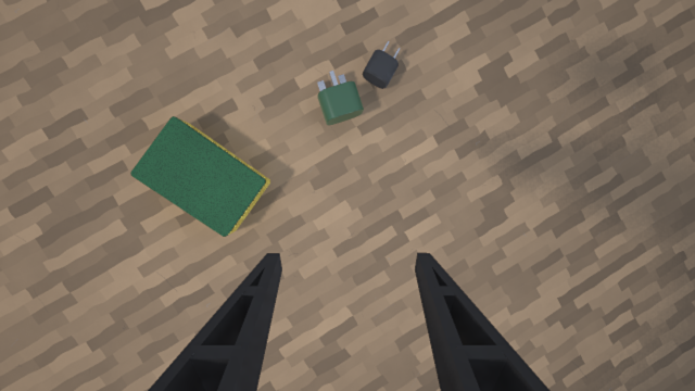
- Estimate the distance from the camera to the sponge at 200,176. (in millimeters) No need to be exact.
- 272 millimetres
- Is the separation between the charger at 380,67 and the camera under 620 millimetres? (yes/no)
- yes
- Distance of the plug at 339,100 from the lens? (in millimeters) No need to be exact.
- 281 millimetres
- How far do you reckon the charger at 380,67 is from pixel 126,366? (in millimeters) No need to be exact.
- 391 millimetres
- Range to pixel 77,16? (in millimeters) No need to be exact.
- 288 millimetres
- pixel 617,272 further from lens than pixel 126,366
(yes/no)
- yes
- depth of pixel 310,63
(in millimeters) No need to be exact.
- 310 millimetres
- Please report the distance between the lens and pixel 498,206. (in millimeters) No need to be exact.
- 335 millimetres
